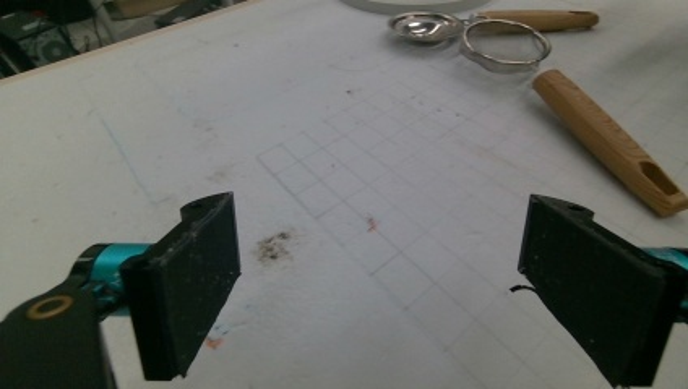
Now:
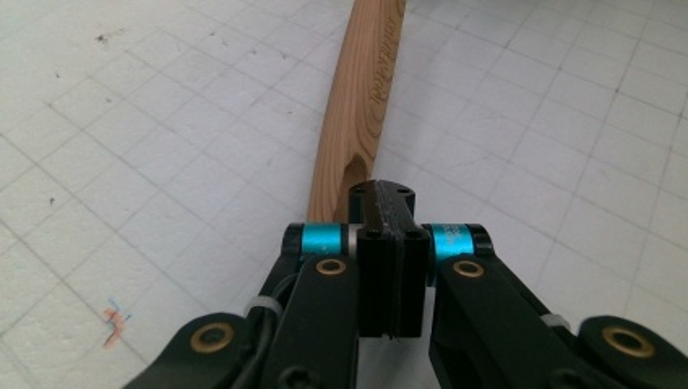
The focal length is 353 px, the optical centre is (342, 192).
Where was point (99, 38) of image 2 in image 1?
[348, 91]
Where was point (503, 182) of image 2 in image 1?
[597, 199]
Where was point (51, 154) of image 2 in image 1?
[329, 144]
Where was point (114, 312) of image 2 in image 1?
[371, 218]
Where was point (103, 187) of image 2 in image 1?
[359, 163]
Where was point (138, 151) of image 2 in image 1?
[376, 150]
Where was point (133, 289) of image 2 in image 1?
[380, 210]
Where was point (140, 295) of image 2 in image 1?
[384, 214]
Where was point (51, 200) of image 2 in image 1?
[332, 164]
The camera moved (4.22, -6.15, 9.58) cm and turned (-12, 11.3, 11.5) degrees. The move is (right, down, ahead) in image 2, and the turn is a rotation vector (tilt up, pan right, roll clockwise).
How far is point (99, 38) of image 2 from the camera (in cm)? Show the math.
Match in image 1: (348, 91)
Lens distortion: small
With the camera's turn undone = (348, 91) rotated by (12, -11.3, -11.5) degrees = (244, 10)
Disparity in x = 244 − 99 = 145 px
Pixels from centre = 244 − 342 = -98 px
Depth = (focal length × move right − pixels from centre × move ahead) / disparity = (353 × 4.22 − (-98) × 9.58) / 145 = (1489.66 − (-938.84)) / 145 = 2428.5 / 145 = 16.7 cm
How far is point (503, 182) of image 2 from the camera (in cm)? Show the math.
Match in image 1: (597, 199)
Lens distortion: small
With the camera's turn undone = (597, 199) rotated by (12, -11.3, -11.5) degrees = (499, 87)
Disparity in y = 87 − 182 = -95 px
Pixels from centre = 87 − 192 = -105 px
Depth = (focal length × move down − pixels from centre × move ahead) / disparity = (353 × (-6.15) − (-105) × 9.58) / (-95) = (-2170.95 − (-1005.9)) / (-95) = -1165.05 / (-95) = 12.3 cm
